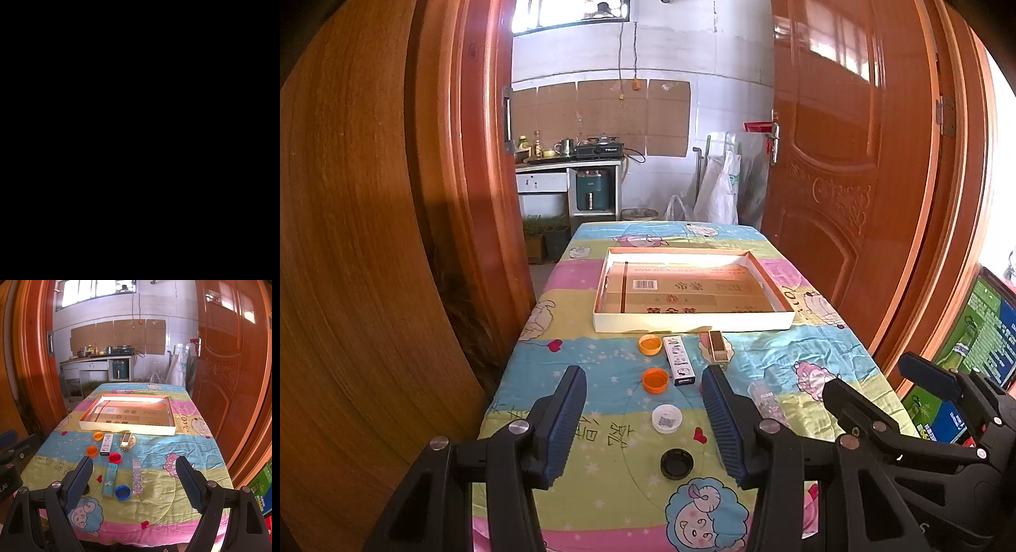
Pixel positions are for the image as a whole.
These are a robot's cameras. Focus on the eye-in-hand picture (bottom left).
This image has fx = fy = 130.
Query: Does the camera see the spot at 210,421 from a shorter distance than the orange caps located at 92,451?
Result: no
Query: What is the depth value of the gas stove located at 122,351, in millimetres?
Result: 1635 millimetres
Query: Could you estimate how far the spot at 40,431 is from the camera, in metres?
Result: 0.341 metres
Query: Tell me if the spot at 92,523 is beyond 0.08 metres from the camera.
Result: yes
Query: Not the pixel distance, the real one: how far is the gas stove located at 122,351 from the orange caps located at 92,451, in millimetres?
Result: 1651 millimetres
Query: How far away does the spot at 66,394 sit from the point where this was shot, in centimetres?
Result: 223.3 centimetres
